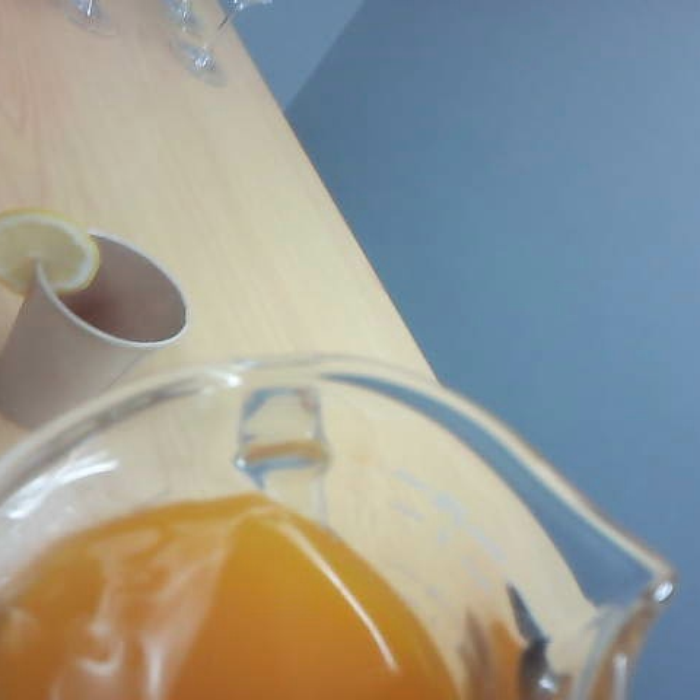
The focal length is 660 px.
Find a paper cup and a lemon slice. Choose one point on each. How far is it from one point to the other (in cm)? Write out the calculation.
Paper cup: pixel (73, 341), depth ≈ 30.3 cm
Lemon slice: pixel (19, 239), depth ≈ 29.0 cm
Gap in the image plane ≈ 4.7 cm
Depth gap = 30.3 − 29.0 = 1.3 cm
Distance = √(gap in the image plane² + depth gap²) = √(4.7² + 1.3²) = 4.9 cm
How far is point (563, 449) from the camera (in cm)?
160.8
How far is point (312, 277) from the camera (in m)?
0.662
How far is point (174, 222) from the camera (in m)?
0.561
